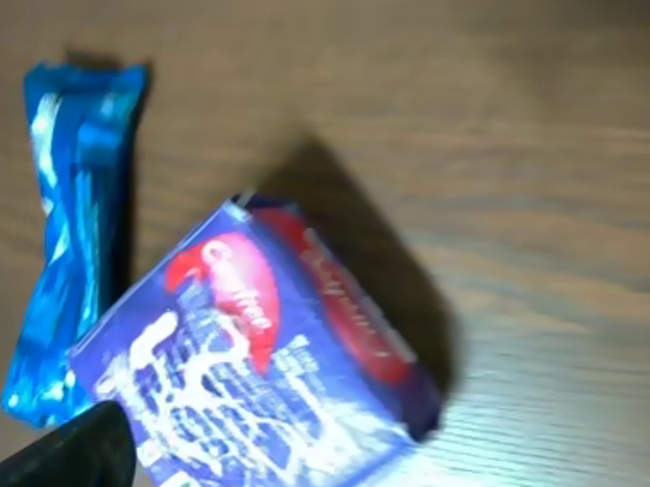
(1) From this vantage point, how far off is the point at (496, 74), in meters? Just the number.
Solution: 0.235
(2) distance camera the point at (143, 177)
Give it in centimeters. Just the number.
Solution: 30.5
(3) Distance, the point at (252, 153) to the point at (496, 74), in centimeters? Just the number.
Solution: 12.2
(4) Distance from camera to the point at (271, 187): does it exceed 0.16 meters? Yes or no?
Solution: Yes.
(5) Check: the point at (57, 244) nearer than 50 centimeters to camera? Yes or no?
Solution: Yes.
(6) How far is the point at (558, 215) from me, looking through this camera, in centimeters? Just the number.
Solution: 23.0
